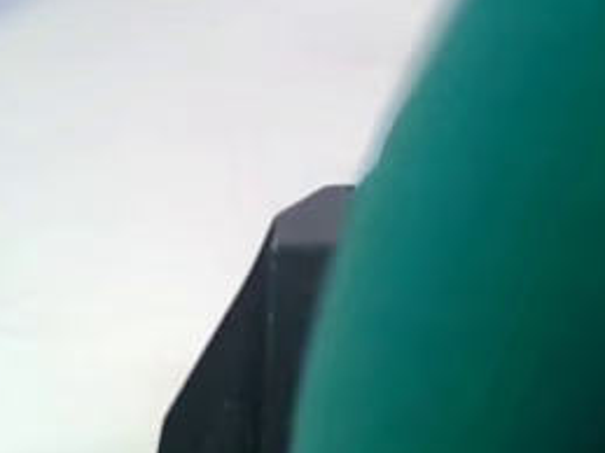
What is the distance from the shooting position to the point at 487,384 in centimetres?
5.7

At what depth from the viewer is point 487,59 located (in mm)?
58

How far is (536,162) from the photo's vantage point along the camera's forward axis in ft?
0.18

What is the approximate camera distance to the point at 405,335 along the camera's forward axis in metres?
0.06

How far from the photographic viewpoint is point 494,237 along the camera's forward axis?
0.189ft

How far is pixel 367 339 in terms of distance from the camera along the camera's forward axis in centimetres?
6.3

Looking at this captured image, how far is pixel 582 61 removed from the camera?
0.179ft

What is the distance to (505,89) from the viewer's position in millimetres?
57

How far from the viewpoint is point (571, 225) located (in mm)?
56
